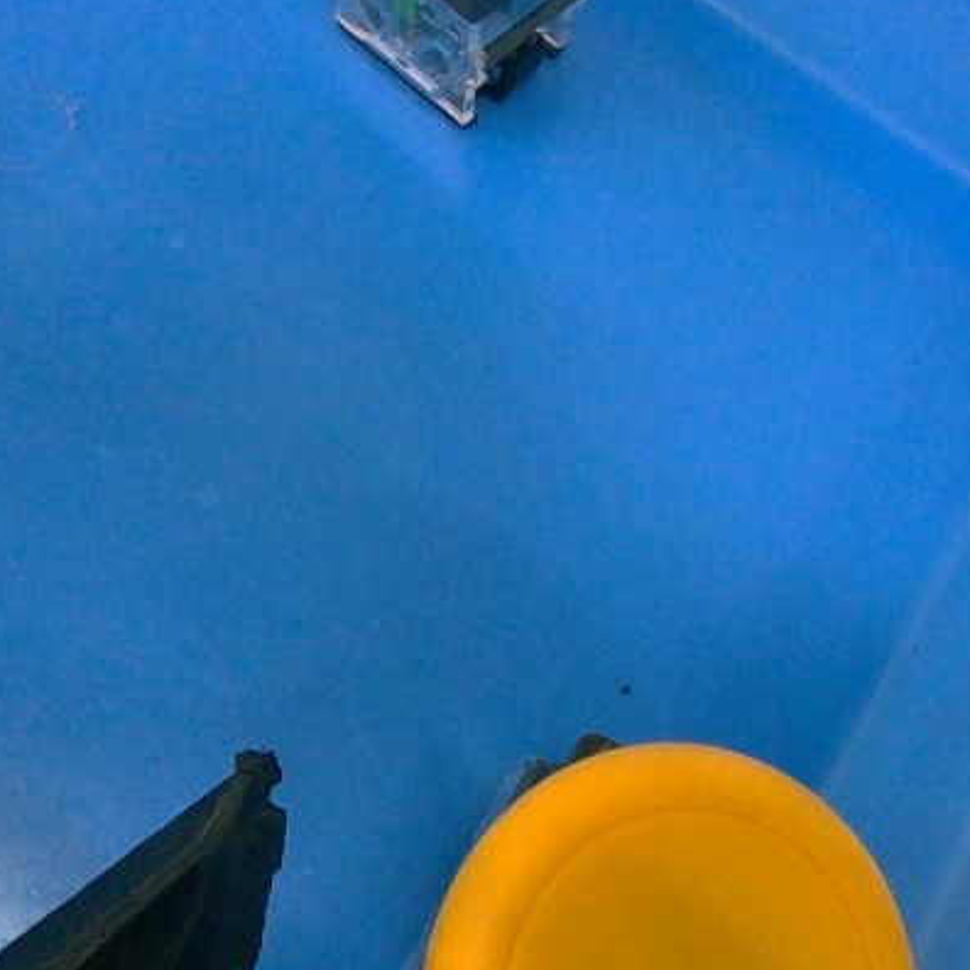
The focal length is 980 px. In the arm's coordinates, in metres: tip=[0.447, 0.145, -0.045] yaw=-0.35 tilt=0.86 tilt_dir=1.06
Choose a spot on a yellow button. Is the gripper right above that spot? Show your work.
Yellow button: pixel (669, 951)
Where the gripper would land: (678, 807)
Error right in the picture ≈ -0.008 m
Error up in the picture ≈ -0.014 m
Picture right, in the arm's axes = (cos(yaw), sin(yaw)) = (cos(-0.35), sin(-0.35)) = (0.939, -0.343)
Picture up, in the arm's axes = (-sin(yaw), cos(yaw)) = (0.343, 0.939)
Move = error right × picture right + error up × picture up = -0.008 × (0.939, -0.343) + (-0.014) × (0.343, 0.939) = (-0.012, -0.010) m
Goal = tip + move = (0.447, 0.145) + (-0.012, -0.010) = (0.435, 0.135) m
Distance to move = √((-0.012)² + (-0.010)²) = 0.016 m
Lined up (within 0.02 m)? 0.016 < 0.02, so yes
